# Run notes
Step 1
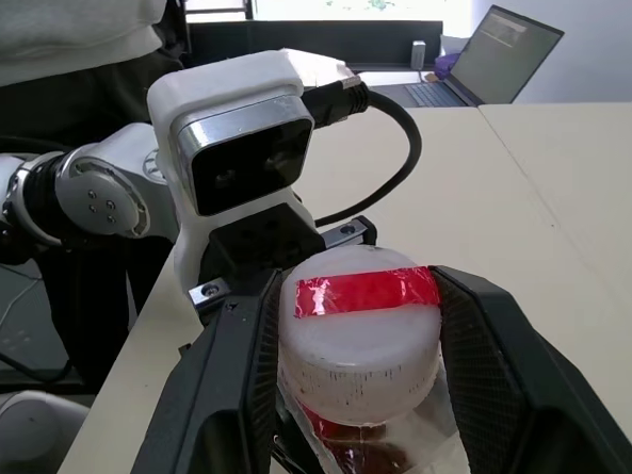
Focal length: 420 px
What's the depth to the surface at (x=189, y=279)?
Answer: about 0.193 m
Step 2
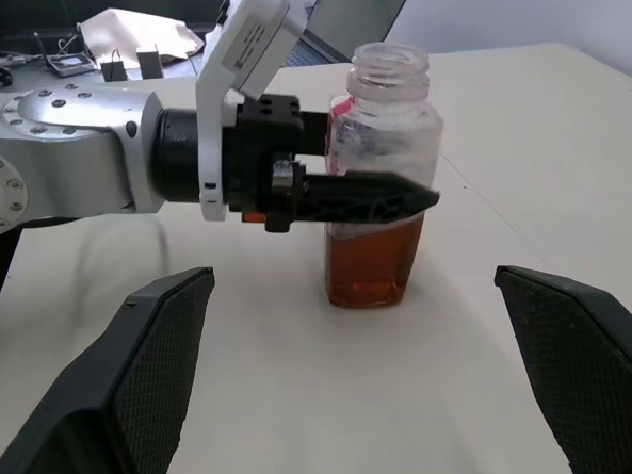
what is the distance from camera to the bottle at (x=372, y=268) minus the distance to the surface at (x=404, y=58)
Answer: about 0.066 m
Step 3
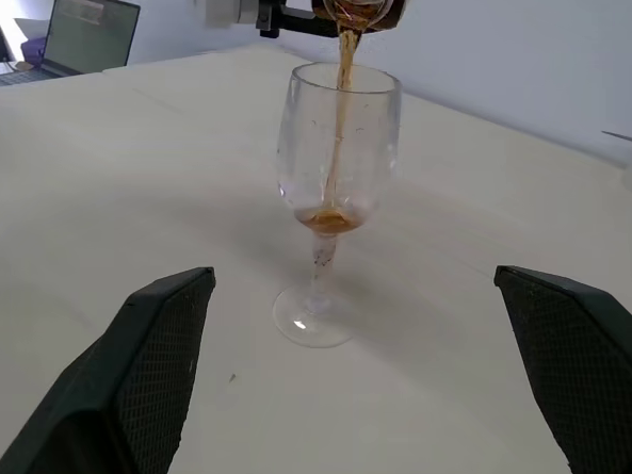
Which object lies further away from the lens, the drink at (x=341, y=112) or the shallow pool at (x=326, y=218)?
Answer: the shallow pool
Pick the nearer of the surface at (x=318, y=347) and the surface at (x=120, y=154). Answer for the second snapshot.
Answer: the surface at (x=120, y=154)
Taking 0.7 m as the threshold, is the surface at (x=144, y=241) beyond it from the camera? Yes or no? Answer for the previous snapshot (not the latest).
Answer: no
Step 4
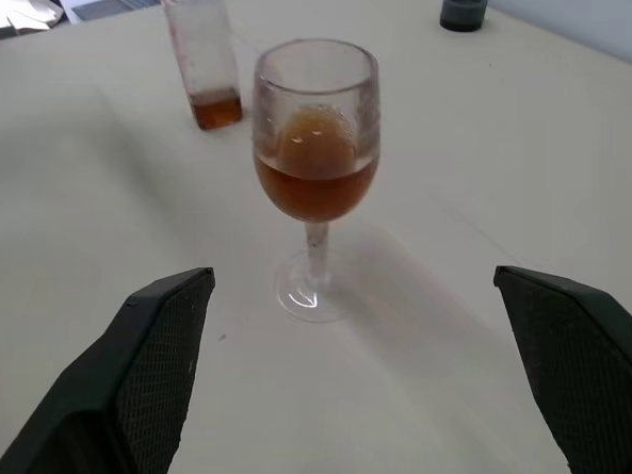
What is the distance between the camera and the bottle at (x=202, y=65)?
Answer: about 0.428 m
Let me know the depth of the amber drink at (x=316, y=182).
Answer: about 0.210 m
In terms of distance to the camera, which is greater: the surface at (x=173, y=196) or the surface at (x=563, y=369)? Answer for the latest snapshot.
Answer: the surface at (x=173, y=196)
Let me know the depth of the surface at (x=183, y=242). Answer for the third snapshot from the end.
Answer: about 0.326 m
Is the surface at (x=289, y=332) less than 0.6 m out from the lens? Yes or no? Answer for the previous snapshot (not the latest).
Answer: yes
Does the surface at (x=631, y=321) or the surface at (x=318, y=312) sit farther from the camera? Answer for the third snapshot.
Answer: the surface at (x=318, y=312)
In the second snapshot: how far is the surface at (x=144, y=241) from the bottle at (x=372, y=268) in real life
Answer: about 0.179 m
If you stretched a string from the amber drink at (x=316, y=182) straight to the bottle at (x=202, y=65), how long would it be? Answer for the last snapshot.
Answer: about 0.287 m
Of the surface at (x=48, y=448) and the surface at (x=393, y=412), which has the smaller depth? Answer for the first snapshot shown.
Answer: the surface at (x=393, y=412)
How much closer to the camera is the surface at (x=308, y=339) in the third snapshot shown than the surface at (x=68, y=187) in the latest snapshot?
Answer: 0.105 m
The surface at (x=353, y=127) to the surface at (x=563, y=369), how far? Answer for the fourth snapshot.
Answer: about 0.152 m
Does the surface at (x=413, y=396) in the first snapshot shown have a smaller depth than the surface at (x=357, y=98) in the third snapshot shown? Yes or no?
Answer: yes
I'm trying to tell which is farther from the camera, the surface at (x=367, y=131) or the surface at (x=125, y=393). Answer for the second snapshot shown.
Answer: the surface at (x=367, y=131)
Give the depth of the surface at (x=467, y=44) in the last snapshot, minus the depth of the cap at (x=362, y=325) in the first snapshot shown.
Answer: 0.522 m
